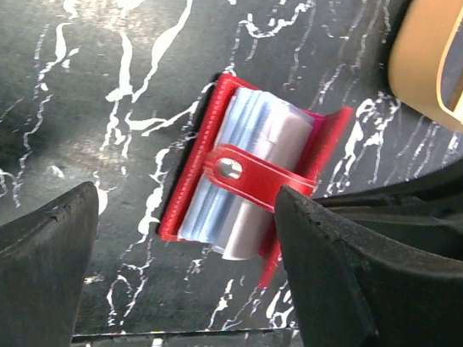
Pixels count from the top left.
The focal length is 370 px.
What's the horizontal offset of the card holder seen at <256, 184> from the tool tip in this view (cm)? right: 3.4 cm
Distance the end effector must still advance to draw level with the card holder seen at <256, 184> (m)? 0.017 m
